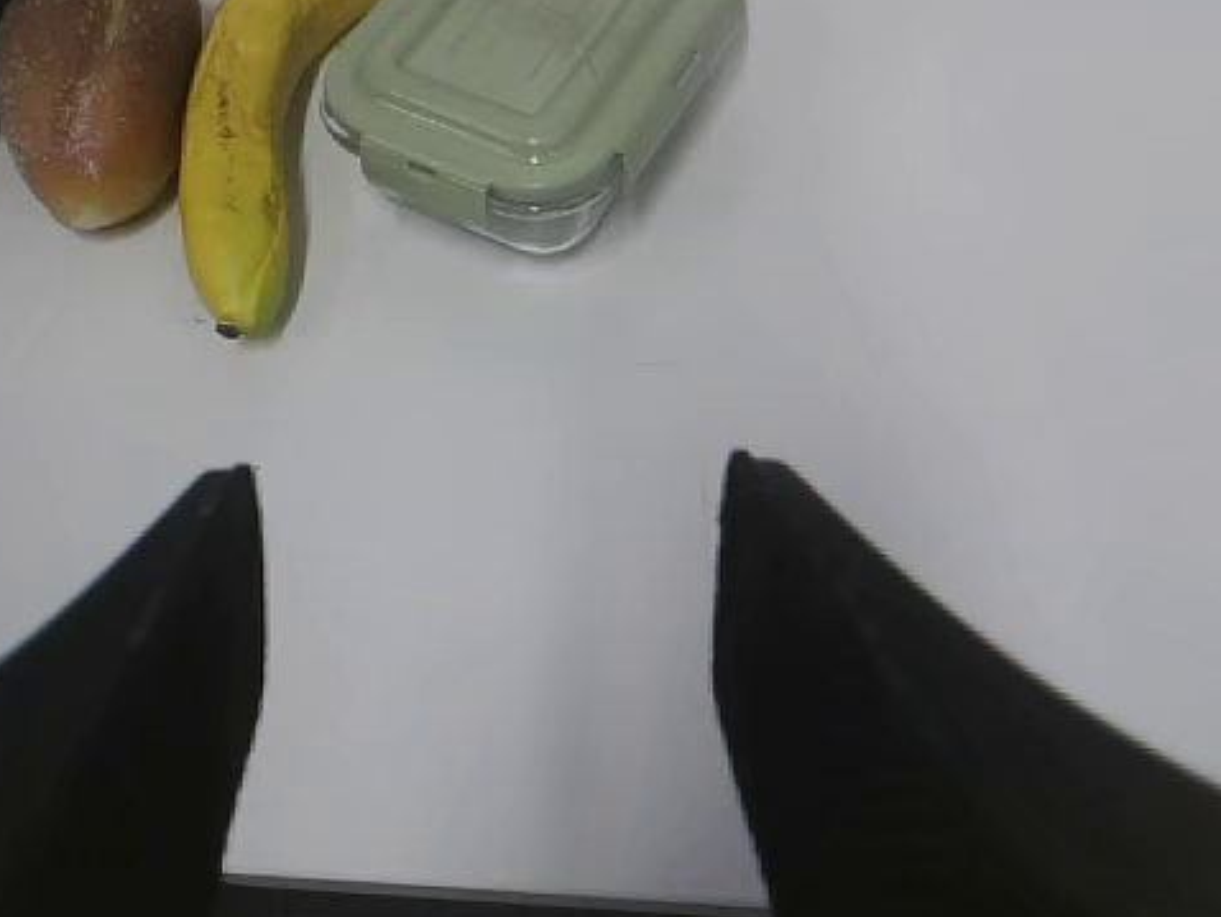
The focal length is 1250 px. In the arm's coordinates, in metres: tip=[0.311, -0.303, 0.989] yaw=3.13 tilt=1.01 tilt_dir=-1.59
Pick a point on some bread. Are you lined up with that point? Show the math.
Bread: pixel (98, 83)
Going straight down, the gripper lands at: (472, 901)
Offset right in the image ≈ -0.120 m
Offset up in the image ≈ 0.240 m
Image right, in the arm's axes = (cos(yaw), sin(yaw)) = (cos(3.13), sin(3.13)) = (-1.000, 0.012)
Image up, in the arm's axes = (-sin(yaw), cos(yaw)) = (-0.012, -1.000)
Move = offset right · image right + offset up · image up = -0.120 · (-1.000, 0.012) + 0.240 · (-0.012, -1.000) = (0.117, -0.241) m
Target = tip + move = (0.311, -0.303) + (0.117, -0.241) = (0.428, -0.544) m
Distance to move = √(0.117² + (-0.241)²) = 0.268 m
Lined up (within 0.02 m)? 0.268 ≥ 0.02, so no
